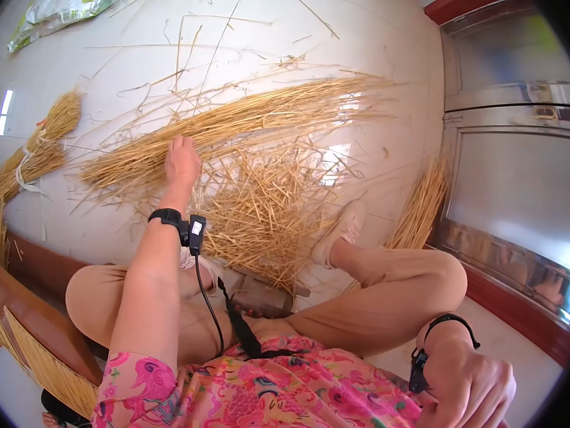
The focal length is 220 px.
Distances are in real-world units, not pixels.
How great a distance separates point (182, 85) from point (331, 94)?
0.436 m

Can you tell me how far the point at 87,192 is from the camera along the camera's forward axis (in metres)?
0.483

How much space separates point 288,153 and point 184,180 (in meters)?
0.311

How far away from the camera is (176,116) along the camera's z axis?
1.674ft

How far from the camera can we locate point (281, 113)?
54.1cm

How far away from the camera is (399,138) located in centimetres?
66.6

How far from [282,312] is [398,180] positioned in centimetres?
57.5

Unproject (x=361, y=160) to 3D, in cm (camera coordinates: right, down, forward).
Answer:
(24.7, -16.6, 65.6)

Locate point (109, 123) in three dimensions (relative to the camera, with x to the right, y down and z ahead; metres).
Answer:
(-0.528, -0.275, 0.463)

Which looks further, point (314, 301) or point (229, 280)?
point (314, 301)

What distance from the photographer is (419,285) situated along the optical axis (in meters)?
0.281

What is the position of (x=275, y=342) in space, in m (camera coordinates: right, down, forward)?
(-0.014, 0.232, 0.347)

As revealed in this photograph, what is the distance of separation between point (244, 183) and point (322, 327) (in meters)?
0.404

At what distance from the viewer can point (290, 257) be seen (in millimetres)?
666

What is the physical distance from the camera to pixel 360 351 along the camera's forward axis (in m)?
0.332

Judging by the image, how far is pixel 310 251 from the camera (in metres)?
0.675

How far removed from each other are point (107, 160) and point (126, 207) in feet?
0.514

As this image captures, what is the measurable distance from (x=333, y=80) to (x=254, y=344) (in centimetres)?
70.1

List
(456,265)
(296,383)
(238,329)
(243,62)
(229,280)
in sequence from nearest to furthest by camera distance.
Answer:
(296,383)
(456,265)
(238,329)
(243,62)
(229,280)

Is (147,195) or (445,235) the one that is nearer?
(147,195)

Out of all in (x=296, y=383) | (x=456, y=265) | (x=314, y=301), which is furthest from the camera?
(x=314, y=301)

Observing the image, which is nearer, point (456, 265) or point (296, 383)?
point (296, 383)

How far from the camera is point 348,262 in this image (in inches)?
19.45
